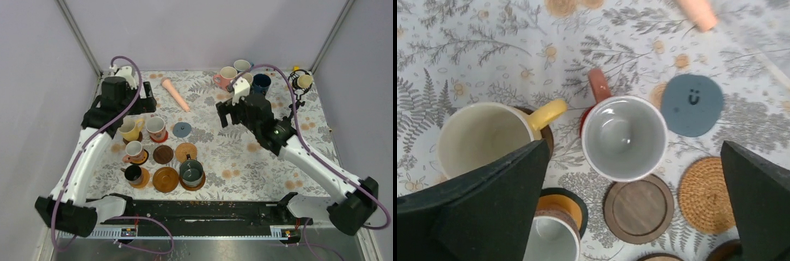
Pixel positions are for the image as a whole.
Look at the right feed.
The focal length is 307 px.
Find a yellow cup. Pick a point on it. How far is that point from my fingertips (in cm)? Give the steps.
Where the fingertips would meet: pixel (633, 148), depth ≈ 14.9 cm
Yellow cup: pixel (480, 138), depth ≈ 32.9 cm
Ahead = object depth - fingertip depth = 32.9 - 14.9 = 18.0 cm
Right of the fingertips ≈ -16.8 cm
Down from the fingertips ≈ 1.3 cm
Total distance = √(ahead² + right² + down²) = √(18.0² + (-16.8)² + 1.3²) = 24.7 cm
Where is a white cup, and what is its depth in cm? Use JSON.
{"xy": [623, 137], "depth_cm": 39.0}
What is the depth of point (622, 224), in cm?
37.9
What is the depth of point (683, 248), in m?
0.396
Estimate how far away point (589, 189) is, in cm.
38.1
